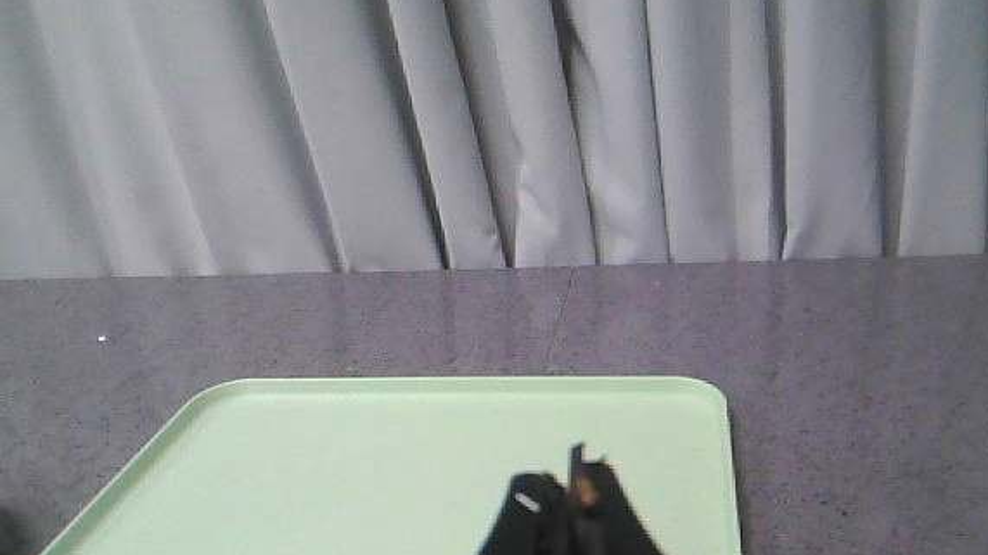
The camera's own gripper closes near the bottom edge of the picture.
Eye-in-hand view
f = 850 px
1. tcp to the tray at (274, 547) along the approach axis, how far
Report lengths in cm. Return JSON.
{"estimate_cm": 29.2}
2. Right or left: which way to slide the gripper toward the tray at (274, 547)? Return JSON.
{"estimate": "left"}
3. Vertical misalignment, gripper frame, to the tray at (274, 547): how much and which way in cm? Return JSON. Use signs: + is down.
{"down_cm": 21.9}
